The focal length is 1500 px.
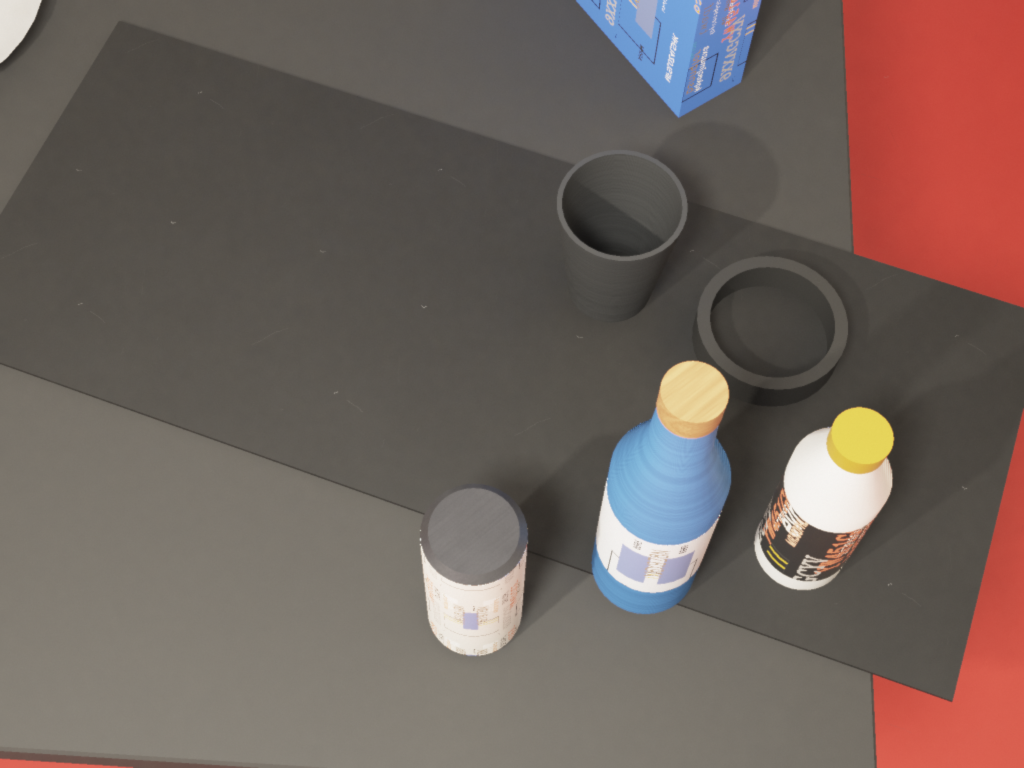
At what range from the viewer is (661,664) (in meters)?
0.845

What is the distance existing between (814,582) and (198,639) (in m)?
0.349

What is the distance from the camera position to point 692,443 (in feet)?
2.212

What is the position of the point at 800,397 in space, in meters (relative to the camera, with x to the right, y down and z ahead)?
(0.174, 0.008, 0.908)

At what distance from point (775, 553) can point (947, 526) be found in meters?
0.117

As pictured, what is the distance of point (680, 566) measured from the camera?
0.785 metres

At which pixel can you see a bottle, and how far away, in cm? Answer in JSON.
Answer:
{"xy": [826, 500], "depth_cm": 75.6}

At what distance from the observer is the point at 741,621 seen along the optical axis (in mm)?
853

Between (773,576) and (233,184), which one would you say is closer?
(773,576)

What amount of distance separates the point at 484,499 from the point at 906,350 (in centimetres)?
32.9

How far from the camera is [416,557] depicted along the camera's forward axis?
869 mm

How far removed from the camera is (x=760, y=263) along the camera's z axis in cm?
92.8

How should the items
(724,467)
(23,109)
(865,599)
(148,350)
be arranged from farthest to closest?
(23,109) > (148,350) > (865,599) > (724,467)

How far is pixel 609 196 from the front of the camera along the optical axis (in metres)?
0.909

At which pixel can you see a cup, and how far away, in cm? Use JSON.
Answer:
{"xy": [618, 223], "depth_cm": 93.0}

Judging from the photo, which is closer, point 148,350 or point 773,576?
point 773,576

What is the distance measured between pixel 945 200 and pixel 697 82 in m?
0.821

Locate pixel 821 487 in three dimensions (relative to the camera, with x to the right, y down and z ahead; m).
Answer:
(0.155, 0.052, 0.754)

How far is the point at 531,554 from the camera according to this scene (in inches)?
34.31
